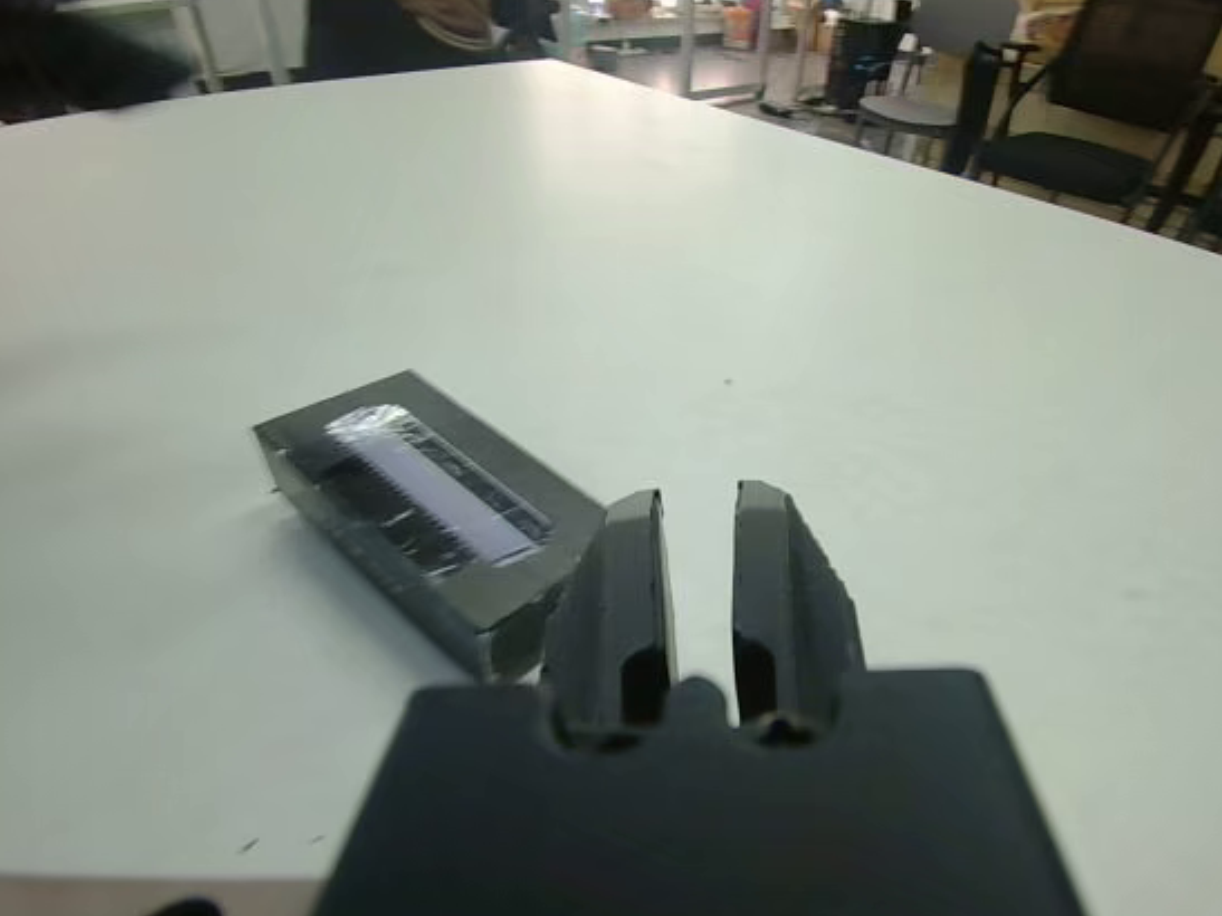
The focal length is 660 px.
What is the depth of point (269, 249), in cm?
38.1
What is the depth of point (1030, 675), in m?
0.198
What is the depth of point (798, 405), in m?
0.297
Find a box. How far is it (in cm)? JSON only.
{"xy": [468, 532], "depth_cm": 19.1}
